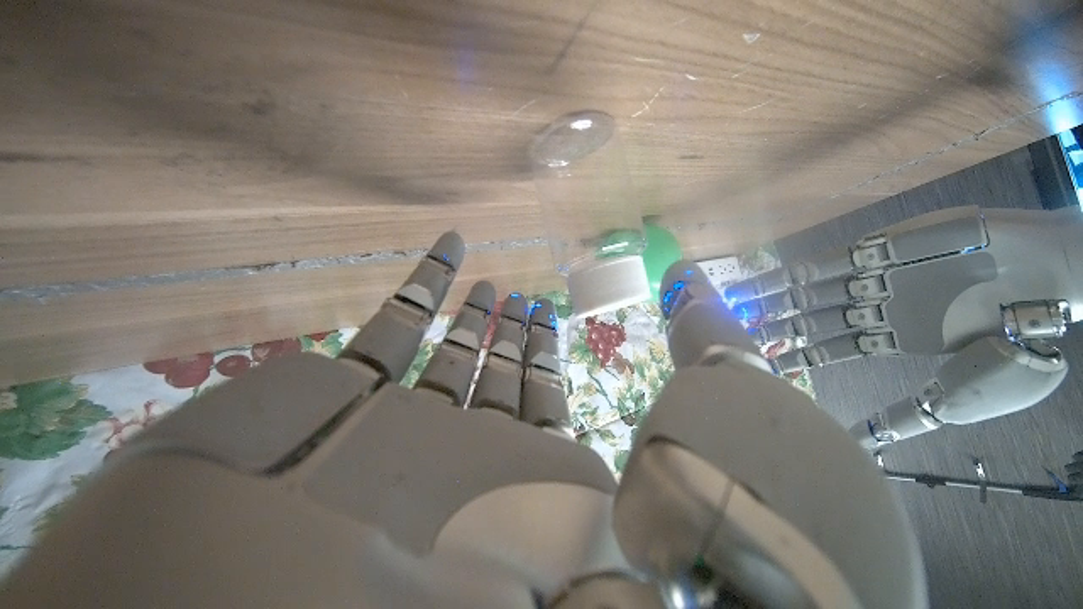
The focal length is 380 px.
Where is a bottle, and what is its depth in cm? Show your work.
Pixel: (593, 217)
Endpoints: (544, 223), (634, 201)
Size in the image = √((634 − 544)² + (223 − 201)²) = 93 px
Physical size ≈ 4.2 cm
Distance = focal length × physical size ÷ size in the image = 380 × 4.2 ÷ 93 = 17.2 cm
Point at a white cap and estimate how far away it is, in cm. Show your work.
Pixel: (606, 281)
Endpoints: (571, 293), (644, 274)
Size in the image = √((644 − 571)² + (293 − 274)²) = 75 px
Physical size ≈ 3.3 cm
Distance = focal length × physical size ÷ size in the image = 380 × 3.3 ÷ 75 = 16.7 cm
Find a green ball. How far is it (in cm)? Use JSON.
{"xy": [664, 247], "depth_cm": 33.5}
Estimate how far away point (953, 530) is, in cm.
148.0
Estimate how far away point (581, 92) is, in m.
0.149
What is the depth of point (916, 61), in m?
0.197
